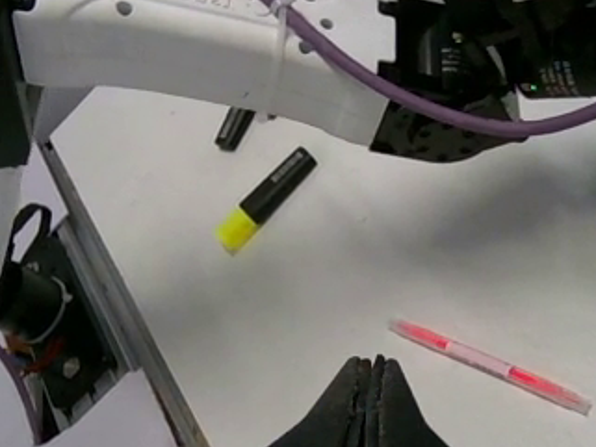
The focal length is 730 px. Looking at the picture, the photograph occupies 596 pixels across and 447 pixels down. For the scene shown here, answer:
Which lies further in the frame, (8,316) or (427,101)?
(8,316)

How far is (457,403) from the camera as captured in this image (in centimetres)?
44.6

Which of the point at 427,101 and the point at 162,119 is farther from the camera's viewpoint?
the point at 162,119

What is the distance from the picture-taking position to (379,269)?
0.53m

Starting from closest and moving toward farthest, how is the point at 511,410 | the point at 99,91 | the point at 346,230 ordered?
1. the point at 511,410
2. the point at 346,230
3. the point at 99,91

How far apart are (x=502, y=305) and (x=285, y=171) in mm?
236

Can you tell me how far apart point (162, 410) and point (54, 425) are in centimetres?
12.9

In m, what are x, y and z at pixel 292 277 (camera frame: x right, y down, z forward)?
(-0.003, 0.043, 0.583)

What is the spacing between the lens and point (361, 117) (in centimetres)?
39.2

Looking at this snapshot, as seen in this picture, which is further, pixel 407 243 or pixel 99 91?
pixel 99 91

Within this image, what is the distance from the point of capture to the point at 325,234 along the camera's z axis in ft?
1.91

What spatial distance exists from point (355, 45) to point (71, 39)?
13.5cm

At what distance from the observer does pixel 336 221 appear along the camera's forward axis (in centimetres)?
58.2

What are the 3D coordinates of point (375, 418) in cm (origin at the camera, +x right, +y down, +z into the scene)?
(1.2, 2.9, 10.6)

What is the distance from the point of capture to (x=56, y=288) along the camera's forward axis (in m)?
0.70

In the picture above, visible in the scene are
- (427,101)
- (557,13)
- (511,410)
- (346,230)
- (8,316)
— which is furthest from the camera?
(8,316)

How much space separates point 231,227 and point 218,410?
15.7cm

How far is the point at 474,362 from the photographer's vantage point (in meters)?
0.45

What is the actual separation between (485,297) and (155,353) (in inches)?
11.88

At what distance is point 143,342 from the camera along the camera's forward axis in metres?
0.65

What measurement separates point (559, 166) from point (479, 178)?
59 millimetres

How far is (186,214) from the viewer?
0.70 m

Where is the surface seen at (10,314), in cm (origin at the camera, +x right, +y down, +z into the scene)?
(-24.3, 7.9, 65.5)
